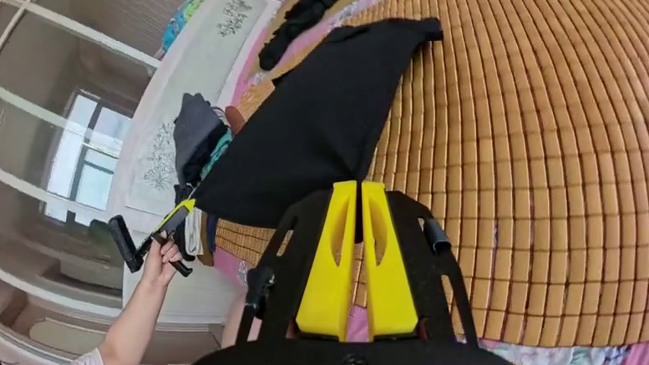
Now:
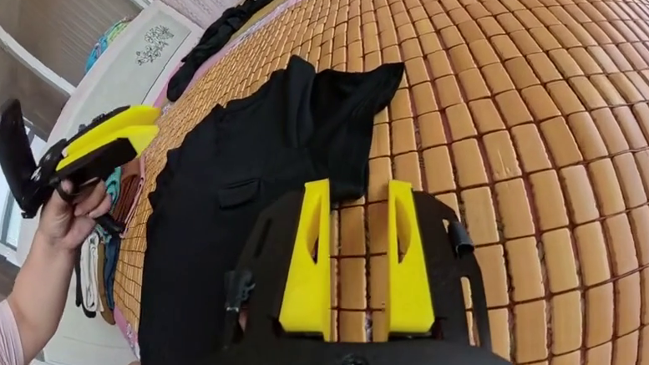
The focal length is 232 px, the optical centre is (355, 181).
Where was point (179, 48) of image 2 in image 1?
[257, 19]
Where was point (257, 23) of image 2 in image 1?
[355, 4]
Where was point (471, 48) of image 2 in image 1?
[557, 71]
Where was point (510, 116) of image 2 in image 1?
[576, 123]
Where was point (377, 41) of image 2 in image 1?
[490, 51]
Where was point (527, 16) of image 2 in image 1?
[594, 49]
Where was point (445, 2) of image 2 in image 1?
[539, 25]
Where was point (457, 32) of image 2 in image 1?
[547, 55]
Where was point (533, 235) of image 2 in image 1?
[580, 189]
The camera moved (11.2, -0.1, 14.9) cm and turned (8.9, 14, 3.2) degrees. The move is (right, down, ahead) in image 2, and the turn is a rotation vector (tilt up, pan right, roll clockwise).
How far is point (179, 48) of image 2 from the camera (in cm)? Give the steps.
In image 1: (257, 19)
Lens distortion: too large to triangulate
Estimated depth ≈ 121.3 cm
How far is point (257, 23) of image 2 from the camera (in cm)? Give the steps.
In image 1: (355, 4)
Lens distortion: too large to triangulate
Estimated depth ≈ 65.4 cm
